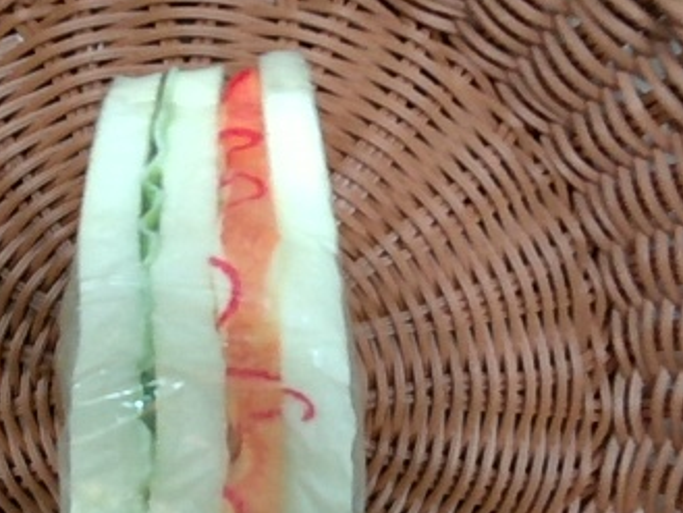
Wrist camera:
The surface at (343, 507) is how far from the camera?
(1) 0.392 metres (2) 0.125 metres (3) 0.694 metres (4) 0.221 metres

2

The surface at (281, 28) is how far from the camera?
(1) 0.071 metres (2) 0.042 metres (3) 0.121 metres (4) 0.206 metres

4

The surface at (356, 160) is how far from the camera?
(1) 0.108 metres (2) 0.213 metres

2

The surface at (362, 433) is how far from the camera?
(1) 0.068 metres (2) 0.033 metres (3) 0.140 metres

3

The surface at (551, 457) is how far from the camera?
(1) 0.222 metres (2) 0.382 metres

1

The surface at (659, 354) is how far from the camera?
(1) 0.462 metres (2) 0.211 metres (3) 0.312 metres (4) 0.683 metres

2

